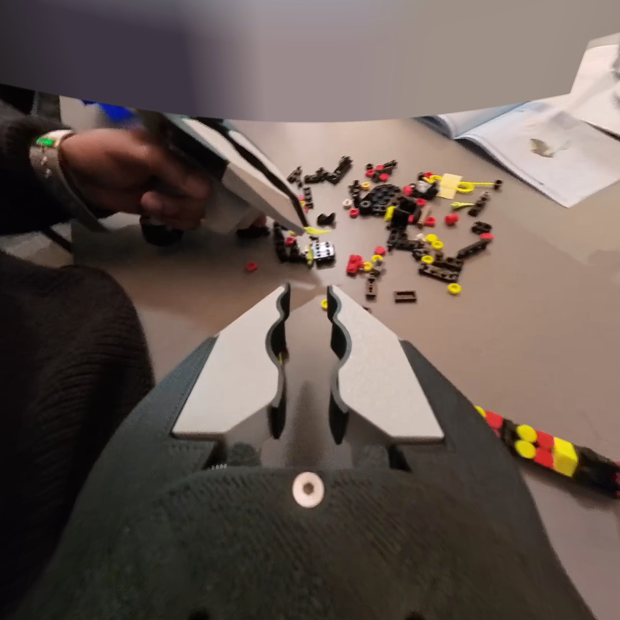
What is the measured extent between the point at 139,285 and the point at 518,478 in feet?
0.905

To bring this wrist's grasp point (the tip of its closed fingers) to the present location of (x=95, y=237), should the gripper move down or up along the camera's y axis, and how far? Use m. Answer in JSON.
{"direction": "up", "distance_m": 0.063}

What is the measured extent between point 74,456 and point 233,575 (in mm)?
164

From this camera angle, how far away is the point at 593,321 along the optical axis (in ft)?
0.561

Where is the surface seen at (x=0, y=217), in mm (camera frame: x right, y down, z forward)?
(-267, -80, 225)

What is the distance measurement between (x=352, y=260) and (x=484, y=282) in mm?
100

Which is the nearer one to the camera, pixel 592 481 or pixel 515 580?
pixel 515 580

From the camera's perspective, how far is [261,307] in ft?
0.364

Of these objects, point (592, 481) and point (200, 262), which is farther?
point (200, 262)

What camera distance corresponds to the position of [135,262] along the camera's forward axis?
0.253 metres

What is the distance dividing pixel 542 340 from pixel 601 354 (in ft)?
0.102

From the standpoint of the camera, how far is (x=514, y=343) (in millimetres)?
171

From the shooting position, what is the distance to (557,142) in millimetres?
251

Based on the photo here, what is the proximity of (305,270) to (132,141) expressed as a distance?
155 mm

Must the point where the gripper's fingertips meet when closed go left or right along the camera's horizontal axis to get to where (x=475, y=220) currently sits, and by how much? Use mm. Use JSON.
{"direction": "right", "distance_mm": 143}

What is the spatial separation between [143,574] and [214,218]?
203 millimetres

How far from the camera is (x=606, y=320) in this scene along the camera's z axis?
0.170m

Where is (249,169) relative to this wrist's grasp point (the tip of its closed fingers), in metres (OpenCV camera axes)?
(-0.041, -0.081, 0.024)

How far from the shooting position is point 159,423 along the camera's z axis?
6.5 centimetres

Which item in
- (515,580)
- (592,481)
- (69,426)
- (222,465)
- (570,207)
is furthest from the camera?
(570,207)

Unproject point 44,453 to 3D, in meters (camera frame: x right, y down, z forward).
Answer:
(-0.140, 0.076, 0.137)

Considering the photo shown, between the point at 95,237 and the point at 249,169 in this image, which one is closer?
the point at 249,169

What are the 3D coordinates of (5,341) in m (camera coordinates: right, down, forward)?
(-0.174, 0.018, 0.148)

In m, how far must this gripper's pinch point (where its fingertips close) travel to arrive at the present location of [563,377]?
0.163

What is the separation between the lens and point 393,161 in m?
0.267

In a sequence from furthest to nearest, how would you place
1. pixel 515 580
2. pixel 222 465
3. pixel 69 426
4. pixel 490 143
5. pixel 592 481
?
pixel 490 143
pixel 69 426
pixel 592 481
pixel 222 465
pixel 515 580

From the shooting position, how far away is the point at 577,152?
24.3 cm
